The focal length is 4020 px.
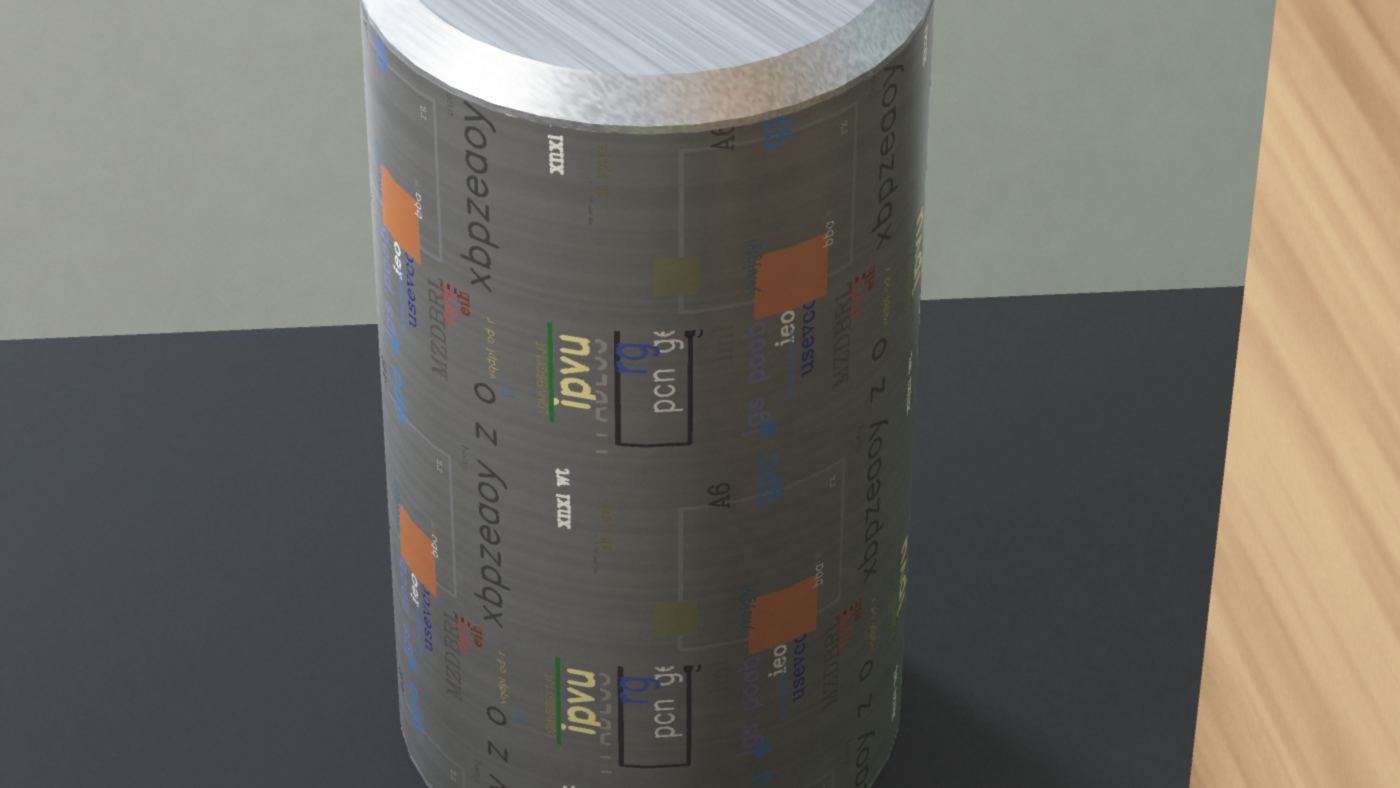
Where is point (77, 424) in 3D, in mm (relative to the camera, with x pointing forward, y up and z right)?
(581, -4, -90)

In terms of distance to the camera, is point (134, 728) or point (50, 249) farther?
point (50, 249)

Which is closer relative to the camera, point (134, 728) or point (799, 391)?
point (799, 391)

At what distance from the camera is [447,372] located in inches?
18.36

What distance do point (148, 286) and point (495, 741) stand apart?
15.48 inches

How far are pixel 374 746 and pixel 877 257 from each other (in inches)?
4.38

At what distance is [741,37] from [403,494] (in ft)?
0.270

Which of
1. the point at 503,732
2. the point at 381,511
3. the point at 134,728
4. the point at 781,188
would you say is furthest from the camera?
the point at 381,511

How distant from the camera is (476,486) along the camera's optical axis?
0.473m

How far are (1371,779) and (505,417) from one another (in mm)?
137

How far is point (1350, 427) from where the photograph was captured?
0.352 metres

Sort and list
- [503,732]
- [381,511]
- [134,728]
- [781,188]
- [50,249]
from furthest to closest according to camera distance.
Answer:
[50,249] → [381,511] → [134,728] → [503,732] → [781,188]

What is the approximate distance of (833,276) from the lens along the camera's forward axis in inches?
17.93

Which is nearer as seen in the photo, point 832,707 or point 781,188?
point 781,188

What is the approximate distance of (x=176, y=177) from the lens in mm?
856

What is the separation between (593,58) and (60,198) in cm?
43.9

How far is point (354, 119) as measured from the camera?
33.49 inches

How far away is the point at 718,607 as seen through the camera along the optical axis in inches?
18.80

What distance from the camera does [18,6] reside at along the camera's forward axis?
0.827 metres

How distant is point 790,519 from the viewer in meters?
0.474

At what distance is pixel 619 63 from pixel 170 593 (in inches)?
5.79

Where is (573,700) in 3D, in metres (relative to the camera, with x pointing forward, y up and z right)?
(0.487, -0.037, -0.015)

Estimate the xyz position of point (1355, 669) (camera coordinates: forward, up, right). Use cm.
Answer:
(36.0, -2.5, 5.9)
